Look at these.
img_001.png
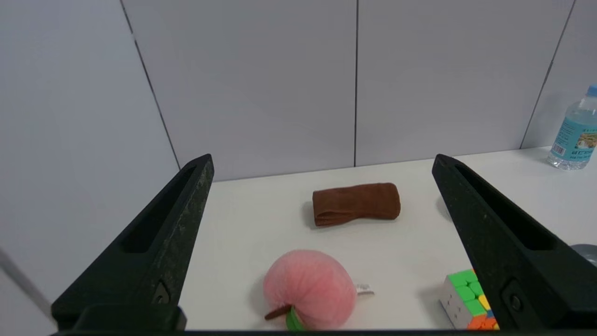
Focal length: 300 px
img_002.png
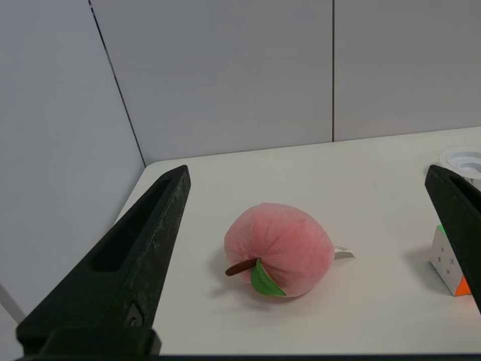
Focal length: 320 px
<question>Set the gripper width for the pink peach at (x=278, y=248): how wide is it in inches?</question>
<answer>4.3 inches</answer>
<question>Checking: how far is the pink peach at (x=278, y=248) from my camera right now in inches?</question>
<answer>12.8 inches</answer>
